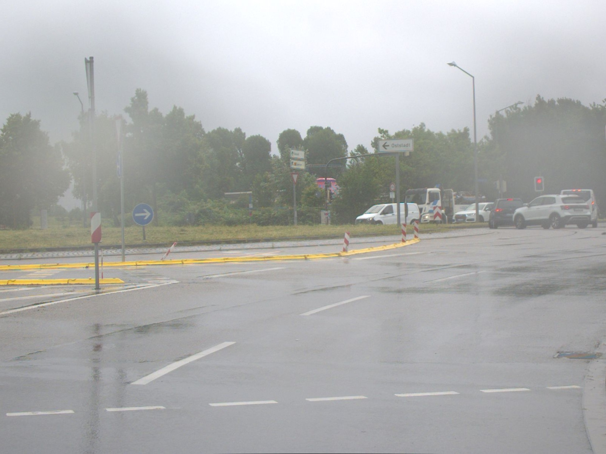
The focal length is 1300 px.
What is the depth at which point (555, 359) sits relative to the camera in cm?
1231

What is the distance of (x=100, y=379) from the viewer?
2090 cm

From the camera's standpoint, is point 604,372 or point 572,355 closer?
point 604,372

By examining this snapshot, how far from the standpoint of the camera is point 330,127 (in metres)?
46.0

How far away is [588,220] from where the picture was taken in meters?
58.3

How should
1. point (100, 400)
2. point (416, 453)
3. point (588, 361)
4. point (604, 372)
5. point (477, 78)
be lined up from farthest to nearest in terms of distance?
point (477, 78), point (100, 400), point (588, 361), point (604, 372), point (416, 453)

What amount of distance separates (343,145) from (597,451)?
3807 centimetres

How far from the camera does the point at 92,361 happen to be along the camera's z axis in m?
20.9

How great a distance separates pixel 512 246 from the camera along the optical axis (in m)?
33.4

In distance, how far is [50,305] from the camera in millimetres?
17910

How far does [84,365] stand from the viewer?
819 inches

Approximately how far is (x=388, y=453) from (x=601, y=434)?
163 centimetres

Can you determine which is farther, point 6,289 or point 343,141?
point 343,141

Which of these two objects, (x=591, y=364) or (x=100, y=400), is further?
(x=100, y=400)

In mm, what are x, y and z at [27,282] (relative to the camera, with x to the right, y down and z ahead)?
(-4650, 919, 21914)

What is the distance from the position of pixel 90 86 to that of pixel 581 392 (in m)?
12.4

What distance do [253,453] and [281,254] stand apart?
23637mm

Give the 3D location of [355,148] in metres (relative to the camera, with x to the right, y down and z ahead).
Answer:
(1.83, -2.76, 45.61)

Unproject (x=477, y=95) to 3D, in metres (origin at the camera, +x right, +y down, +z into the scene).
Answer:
(6.07, -4.56, 45.08)

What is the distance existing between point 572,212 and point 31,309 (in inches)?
1721

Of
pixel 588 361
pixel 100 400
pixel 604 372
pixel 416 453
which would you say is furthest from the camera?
pixel 100 400

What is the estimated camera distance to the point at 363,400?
9.62m

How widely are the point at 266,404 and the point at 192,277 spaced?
13876mm
